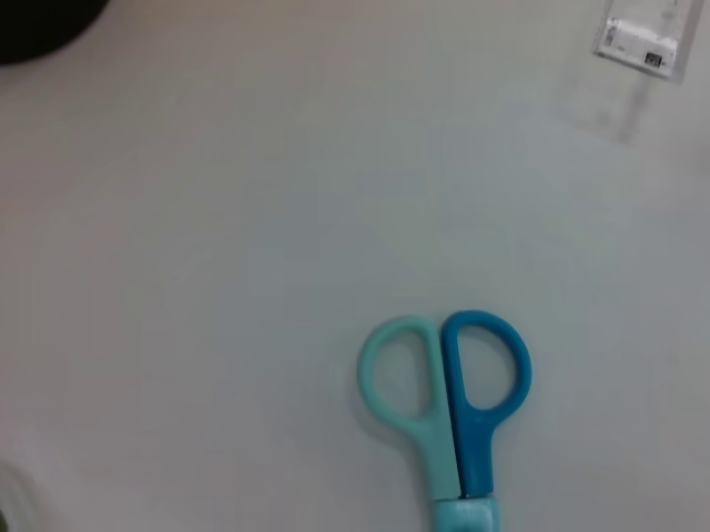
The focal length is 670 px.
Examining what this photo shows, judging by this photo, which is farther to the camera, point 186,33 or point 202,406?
point 186,33

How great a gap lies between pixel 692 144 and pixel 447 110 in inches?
3.30

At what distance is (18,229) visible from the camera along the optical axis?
217 mm

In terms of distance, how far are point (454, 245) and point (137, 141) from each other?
110 mm

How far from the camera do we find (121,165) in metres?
0.22

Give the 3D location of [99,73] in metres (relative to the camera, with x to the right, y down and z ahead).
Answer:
(-0.084, -0.066, 0.231)

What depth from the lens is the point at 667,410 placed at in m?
0.21

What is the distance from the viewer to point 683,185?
0.23 m

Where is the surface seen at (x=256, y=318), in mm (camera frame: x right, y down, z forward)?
(-29, 16, 212)

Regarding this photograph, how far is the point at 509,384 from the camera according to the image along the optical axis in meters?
0.21

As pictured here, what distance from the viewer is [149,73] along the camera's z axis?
23.2 cm

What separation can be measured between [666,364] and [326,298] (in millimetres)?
108

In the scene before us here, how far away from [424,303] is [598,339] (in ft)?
0.18

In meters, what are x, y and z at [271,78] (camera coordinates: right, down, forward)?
(-0.026, -0.066, 0.233)

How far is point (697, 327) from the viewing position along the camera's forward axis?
21.6 cm

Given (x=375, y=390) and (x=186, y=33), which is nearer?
(x=375, y=390)

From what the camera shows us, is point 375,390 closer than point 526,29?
Yes

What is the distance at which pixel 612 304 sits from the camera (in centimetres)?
21.7

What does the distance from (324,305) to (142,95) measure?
0.10 metres

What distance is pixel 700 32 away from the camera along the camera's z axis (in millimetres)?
244

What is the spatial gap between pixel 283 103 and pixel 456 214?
0.07 metres
